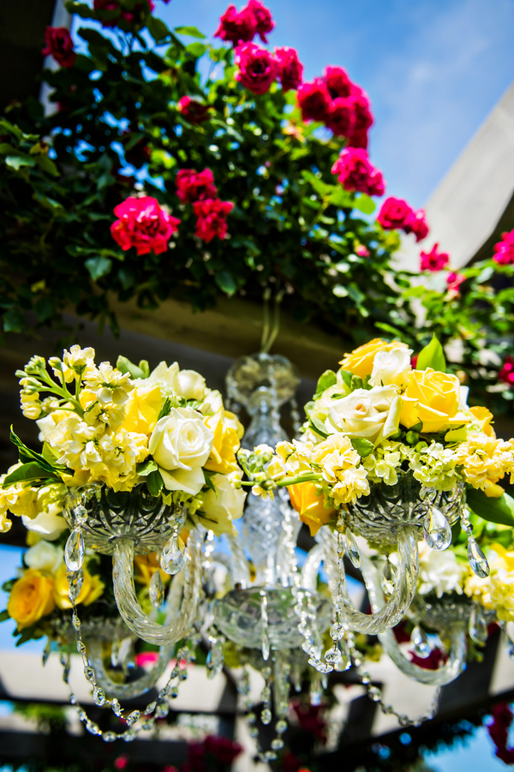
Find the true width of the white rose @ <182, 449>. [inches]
2.2 in.

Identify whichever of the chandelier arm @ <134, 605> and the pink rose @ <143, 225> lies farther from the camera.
The pink rose.

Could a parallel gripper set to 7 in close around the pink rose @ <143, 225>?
Yes.

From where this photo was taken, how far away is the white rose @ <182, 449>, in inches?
26.1 in.

